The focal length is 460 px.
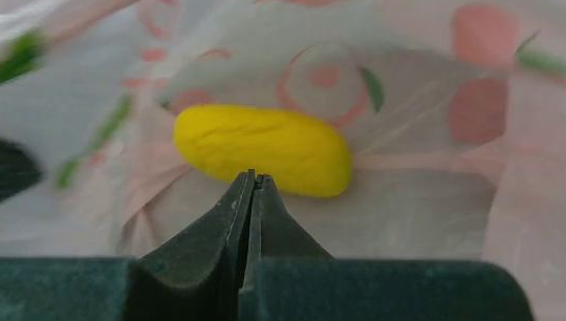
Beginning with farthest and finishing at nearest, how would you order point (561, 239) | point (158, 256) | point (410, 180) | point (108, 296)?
point (410, 180) → point (561, 239) → point (158, 256) → point (108, 296)

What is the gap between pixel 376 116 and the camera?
26.9 cm

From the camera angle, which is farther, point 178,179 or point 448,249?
point 178,179

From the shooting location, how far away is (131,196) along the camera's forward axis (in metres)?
0.289

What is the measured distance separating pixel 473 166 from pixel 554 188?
4.1 centimetres

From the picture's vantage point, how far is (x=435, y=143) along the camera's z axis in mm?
262

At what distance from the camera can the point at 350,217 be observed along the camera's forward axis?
0.270 metres

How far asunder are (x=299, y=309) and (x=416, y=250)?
0.237 m

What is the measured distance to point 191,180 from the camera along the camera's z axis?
284mm

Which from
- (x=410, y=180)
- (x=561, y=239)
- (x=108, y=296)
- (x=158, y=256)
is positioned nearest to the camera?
(x=108, y=296)

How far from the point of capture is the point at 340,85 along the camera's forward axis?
0.271 meters

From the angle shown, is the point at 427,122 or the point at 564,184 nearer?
the point at 564,184

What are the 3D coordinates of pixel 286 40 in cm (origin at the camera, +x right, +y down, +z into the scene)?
(0.2, -7.4, 27.5)

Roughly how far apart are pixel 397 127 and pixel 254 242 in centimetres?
19.5

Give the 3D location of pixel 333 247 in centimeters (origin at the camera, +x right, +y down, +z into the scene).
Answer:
(2.9, 5.0, 27.0)

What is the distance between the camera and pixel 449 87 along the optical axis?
0.852 ft

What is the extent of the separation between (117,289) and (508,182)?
9.67 inches

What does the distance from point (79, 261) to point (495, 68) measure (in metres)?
0.260

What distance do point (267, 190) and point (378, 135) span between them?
156 millimetres

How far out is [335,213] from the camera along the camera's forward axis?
0.895 feet

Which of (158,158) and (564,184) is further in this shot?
(158,158)

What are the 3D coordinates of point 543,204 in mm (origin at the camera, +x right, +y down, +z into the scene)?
(128, 21, 228)

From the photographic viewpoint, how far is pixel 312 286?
0.109 ft
